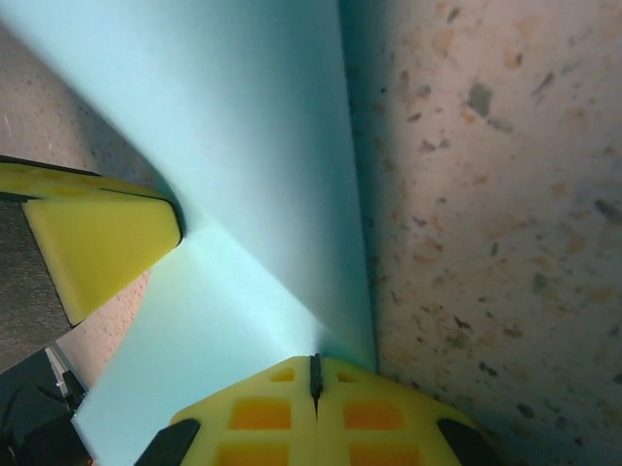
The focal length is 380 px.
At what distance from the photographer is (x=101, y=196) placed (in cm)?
10.7

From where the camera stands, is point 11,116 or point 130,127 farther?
point 11,116

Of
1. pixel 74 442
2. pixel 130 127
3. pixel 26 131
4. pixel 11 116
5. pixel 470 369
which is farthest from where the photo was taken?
pixel 74 442

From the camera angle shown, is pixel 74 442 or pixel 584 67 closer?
pixel 584 67

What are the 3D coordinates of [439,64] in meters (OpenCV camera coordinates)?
(0.018, -0.024, 0.053)

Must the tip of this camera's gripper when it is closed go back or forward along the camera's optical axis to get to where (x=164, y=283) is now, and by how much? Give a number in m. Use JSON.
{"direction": "forward", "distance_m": 0.062}

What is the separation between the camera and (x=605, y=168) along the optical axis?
1.69 inches

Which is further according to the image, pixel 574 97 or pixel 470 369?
pixel 470 369

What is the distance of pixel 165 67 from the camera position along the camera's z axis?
3.96 inches

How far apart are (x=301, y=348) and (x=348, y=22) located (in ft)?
0.241

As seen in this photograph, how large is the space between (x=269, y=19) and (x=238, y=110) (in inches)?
0.82

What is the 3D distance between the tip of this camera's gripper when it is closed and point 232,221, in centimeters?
4.6

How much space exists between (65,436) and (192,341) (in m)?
0.410

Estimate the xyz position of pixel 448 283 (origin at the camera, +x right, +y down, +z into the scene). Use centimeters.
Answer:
(2.2, 0.8, 6.2)

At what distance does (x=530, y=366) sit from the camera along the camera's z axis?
0.056 metres

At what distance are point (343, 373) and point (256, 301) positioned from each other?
36 mm

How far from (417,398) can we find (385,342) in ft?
0.039

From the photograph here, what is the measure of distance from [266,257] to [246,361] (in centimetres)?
4.4

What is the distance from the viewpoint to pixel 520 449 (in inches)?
2.42

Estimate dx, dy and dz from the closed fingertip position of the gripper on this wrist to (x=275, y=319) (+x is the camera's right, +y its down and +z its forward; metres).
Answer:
(-0.011, -0.012, 0.008)

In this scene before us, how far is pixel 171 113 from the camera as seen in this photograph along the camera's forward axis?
10.6 cm

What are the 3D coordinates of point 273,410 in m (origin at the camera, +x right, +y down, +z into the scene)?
(-0.007, 0.032, 0.069)

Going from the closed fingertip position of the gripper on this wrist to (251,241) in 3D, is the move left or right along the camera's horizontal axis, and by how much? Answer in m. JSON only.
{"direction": "left", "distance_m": 0.017}

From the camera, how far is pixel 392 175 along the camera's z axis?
6.3cm

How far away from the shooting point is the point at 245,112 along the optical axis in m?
0.082

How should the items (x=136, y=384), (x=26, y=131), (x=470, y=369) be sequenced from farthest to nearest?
1. (x=26, y=131)
2. (x=136, y=384)
3. (x=470, y=369)

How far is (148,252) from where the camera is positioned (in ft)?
0.375
